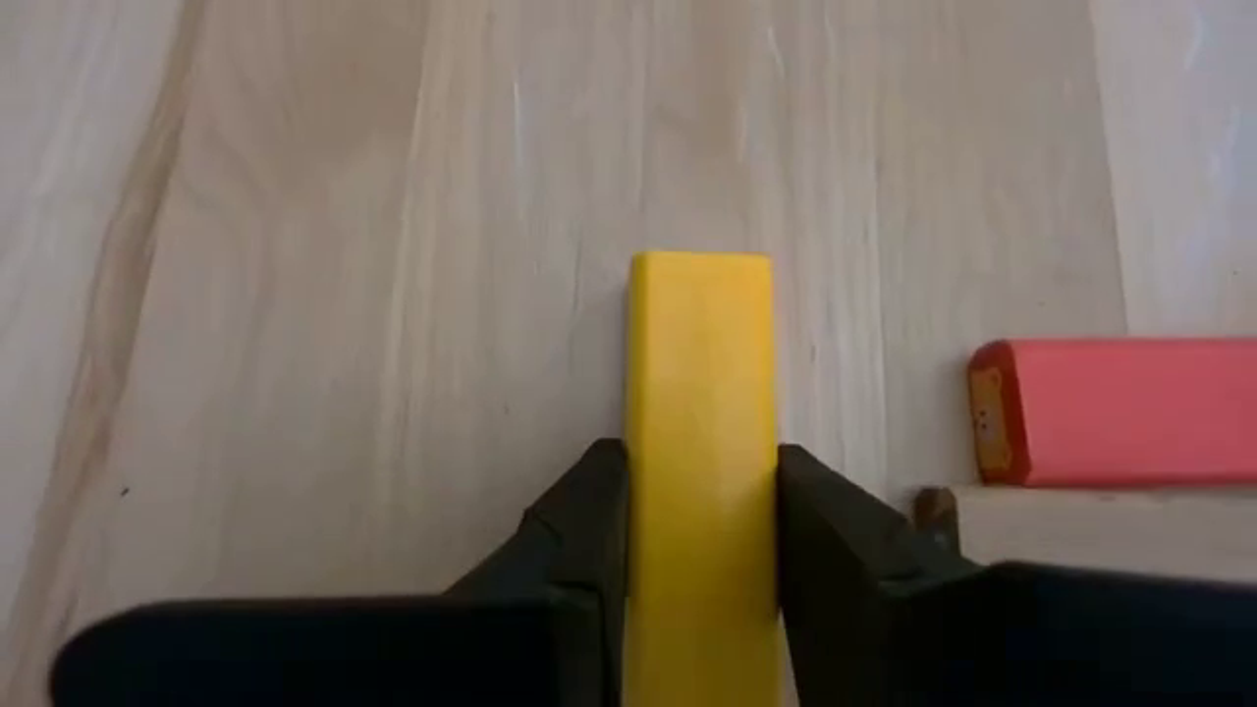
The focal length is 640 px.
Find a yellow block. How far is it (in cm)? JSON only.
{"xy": [700, 393], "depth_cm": 9.3}
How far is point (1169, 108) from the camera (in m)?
0.118
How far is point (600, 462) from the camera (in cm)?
9.6
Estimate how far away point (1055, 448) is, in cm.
9.4
